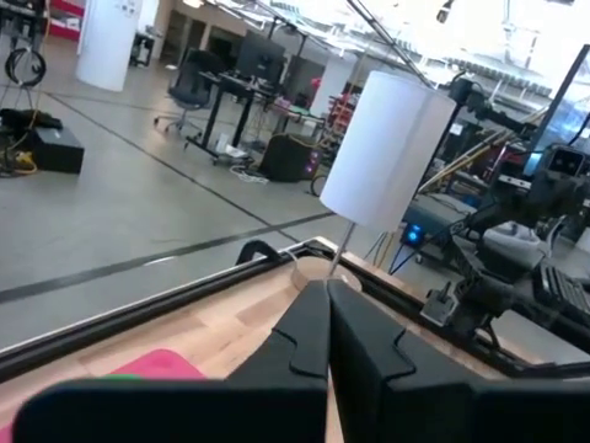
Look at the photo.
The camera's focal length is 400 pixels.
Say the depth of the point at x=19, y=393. 36.2 centimetres.
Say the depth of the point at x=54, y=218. 240.0 centimetres.
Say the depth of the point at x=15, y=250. 200.5 centimetres.
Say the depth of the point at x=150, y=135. 469.3 centimetres.
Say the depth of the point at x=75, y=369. 41.0 centimetres.
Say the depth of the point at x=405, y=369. 6.0 centimetres.
